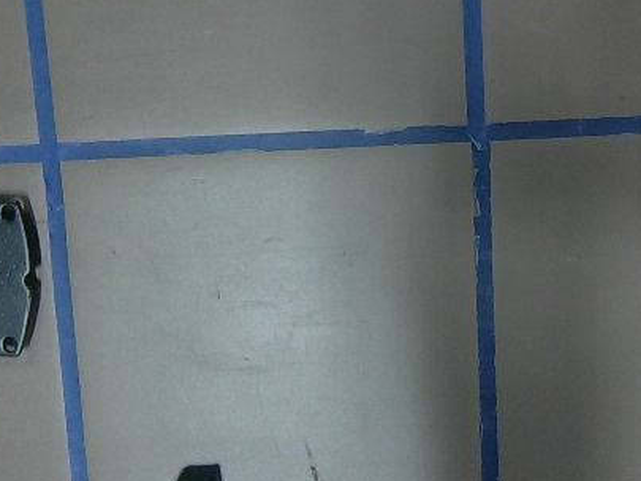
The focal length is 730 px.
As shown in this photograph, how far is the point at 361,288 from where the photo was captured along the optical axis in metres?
0.421

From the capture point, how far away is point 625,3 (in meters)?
0.383

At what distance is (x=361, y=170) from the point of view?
0.411 metres

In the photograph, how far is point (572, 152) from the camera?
1.304 feet

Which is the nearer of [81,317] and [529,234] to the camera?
[529,234]

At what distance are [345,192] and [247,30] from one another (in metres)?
0.104

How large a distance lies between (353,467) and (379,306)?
9.8 cm

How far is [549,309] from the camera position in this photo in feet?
1.351

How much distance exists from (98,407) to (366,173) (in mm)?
209

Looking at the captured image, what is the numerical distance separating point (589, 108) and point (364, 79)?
12.6cm

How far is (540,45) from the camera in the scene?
1.282 ft

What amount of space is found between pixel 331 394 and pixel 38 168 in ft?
0.691

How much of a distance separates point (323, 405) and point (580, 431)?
150 mm

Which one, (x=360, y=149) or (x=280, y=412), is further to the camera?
(x=280, y=412)

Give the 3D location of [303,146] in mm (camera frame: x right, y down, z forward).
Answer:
(-10, -53, 412)

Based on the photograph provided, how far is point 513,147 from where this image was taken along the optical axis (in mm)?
400

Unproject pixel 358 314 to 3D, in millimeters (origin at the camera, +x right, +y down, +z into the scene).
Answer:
(22, 42, 423)

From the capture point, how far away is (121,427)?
1.469 feet

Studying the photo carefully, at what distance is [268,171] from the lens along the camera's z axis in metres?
0.416

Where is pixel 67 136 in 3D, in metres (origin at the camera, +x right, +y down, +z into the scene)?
(-0.142, -0.059, 0.425)
